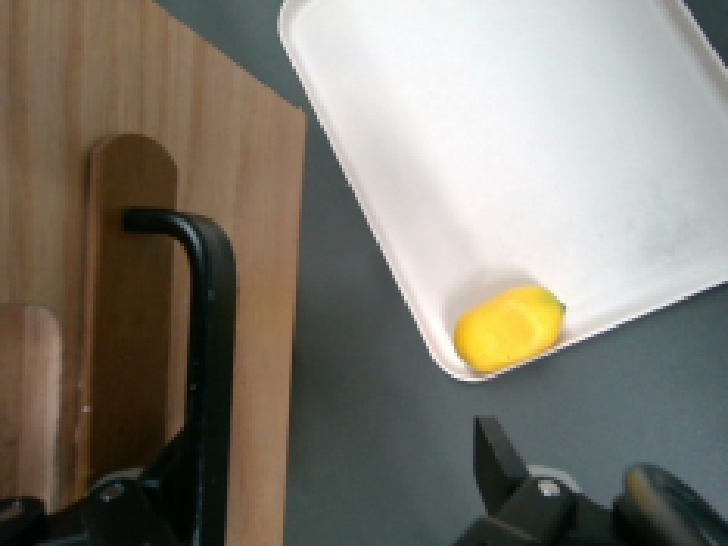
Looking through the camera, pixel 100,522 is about 0.088 m away.
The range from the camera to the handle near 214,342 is 0.115 m.
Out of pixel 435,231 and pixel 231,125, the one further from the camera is pixel 435,231.
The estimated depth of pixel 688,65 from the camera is 0.301 m.
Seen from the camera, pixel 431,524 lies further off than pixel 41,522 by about 0.282 m.
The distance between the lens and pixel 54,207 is 0.116 m.
